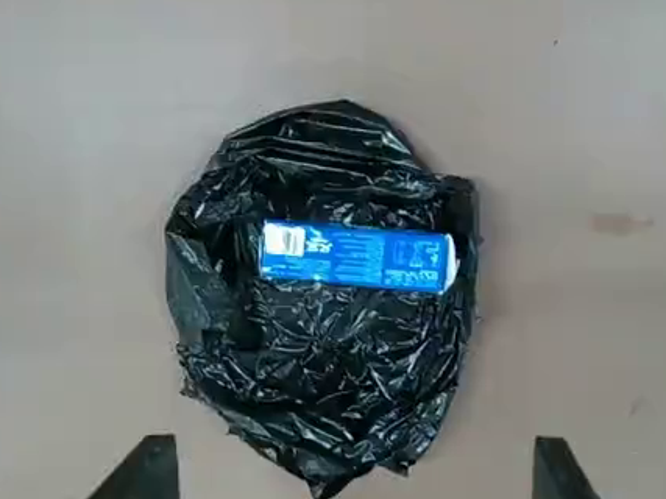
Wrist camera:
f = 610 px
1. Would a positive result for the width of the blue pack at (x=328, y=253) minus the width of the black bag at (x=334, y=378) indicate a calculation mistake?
yes
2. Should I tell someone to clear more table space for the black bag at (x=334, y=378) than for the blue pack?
yes
